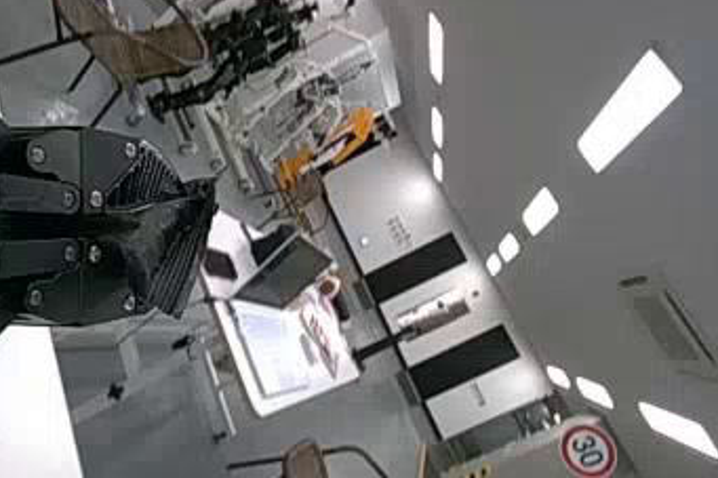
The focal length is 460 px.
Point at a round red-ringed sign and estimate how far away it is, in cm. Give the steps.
Pixel: (590, 449)
Endpoints: (561, 451), (615, 451)
Apparent size = 615 − 561 = 54 px
Real size ≈ 45.3 cm
Depth = focal length × real size / apparent size = 460 × 45.3 / 54 = 385.9 cm
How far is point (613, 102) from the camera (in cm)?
271.8
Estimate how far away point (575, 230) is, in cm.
444.0
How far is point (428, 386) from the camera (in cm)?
922.4
